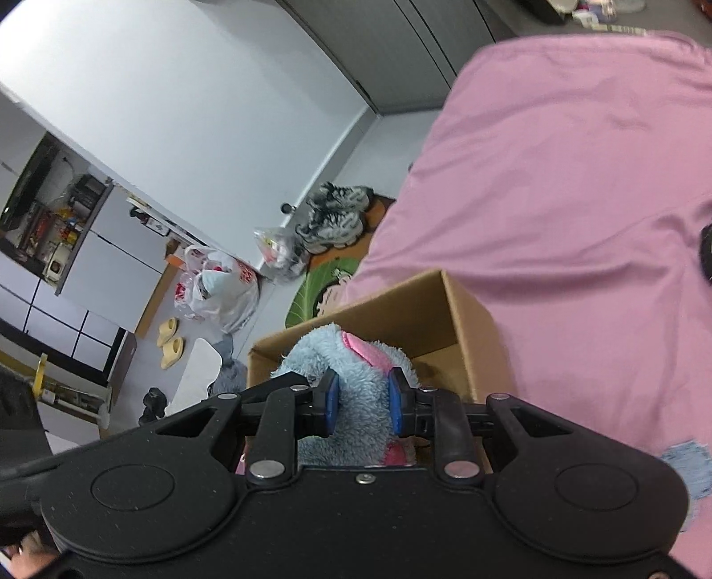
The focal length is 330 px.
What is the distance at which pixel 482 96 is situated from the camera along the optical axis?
13.30 inches

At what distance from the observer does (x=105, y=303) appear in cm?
173.1

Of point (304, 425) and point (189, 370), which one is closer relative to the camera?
point (304, 425)

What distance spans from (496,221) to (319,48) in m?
1.340

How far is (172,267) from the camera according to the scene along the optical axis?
1.988 m

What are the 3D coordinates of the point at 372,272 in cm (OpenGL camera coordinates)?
(0.7, 2.0, -32.4)

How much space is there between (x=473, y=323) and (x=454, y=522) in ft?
0.436

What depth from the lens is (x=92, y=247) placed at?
5.187 ft

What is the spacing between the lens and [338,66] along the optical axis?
47.43 inches

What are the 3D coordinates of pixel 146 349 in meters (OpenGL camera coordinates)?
(-1.460, -0.375, -1.848)

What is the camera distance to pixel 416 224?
1.046 feet

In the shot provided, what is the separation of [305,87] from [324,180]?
0.410m

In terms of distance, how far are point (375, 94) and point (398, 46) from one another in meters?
0.334

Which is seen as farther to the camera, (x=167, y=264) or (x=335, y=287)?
(x=167, y=264)

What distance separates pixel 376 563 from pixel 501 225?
0.881 ft

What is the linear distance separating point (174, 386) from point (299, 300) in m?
0.893

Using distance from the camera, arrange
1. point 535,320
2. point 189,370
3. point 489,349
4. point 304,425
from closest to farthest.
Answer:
1. point 304,425
2. point 489,349
3. point 535,320
4. point 189,370

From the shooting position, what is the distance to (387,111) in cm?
136.9

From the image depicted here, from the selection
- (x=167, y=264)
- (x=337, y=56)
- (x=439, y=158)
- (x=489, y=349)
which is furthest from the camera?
(x=167, y=264)

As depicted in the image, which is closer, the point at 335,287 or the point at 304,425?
the point at 304,425

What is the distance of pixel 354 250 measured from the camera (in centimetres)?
106.3

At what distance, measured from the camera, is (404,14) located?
82.8 centimetres

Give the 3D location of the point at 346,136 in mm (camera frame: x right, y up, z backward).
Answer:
(-83, 685, -1342)
